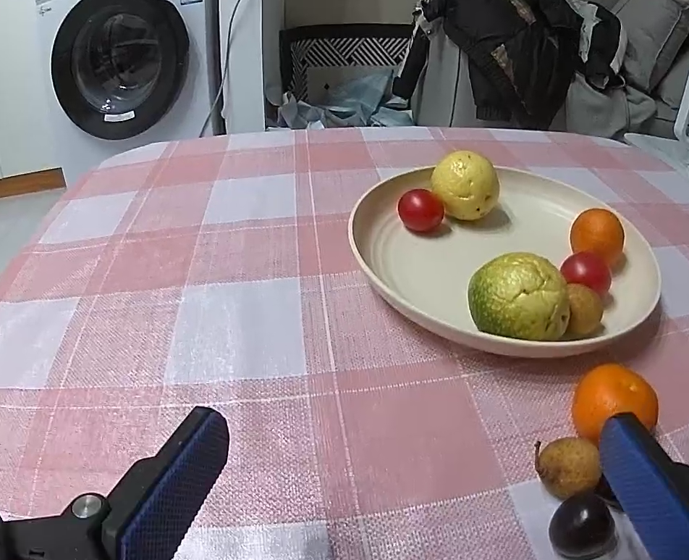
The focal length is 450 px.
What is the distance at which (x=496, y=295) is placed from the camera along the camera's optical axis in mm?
187

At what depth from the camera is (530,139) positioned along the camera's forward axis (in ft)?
1.523

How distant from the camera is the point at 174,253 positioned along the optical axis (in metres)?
0.290

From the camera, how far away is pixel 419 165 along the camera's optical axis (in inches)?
15.61

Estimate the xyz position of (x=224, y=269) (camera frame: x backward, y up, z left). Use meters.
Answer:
(-0.276, 0.007, 0.076)

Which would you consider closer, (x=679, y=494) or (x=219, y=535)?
(x=679, y=494)

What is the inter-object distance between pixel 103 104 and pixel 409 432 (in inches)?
53.82

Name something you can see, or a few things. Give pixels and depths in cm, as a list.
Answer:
- cream plate [425, 270]: 26.4 cm
- small brown fruit [570, 466]: 13.7 cm
- washing machine [121, 46]: 118.6 cm

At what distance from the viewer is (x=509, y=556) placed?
0.431ft

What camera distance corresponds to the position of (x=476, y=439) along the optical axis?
175 mm

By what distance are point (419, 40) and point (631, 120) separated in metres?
0.697

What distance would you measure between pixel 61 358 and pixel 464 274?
243 mm

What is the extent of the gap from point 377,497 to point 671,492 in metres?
0.116

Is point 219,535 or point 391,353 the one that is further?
point 391,353

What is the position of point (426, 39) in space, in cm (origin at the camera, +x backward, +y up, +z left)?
(-124.3, 75.8, -23.5)

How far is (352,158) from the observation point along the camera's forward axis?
41.1 cm

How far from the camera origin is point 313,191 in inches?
14.06

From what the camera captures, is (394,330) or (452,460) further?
(394,330)
